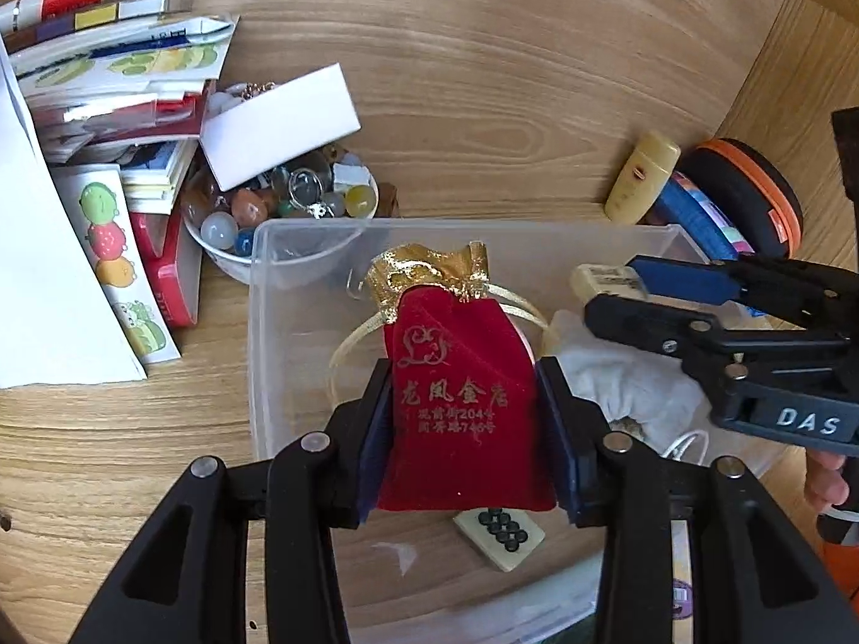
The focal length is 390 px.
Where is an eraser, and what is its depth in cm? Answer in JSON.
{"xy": [607, 280], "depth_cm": 16.4}
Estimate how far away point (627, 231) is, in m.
0.217
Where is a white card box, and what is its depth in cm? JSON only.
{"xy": [282, 125], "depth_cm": 14.6}
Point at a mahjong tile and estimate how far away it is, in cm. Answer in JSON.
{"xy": [499, 538], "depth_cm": 12.9}
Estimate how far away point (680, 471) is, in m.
0.068
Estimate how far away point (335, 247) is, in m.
0.159
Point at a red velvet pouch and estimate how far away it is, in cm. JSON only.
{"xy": [461, 400], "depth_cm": 9.3}
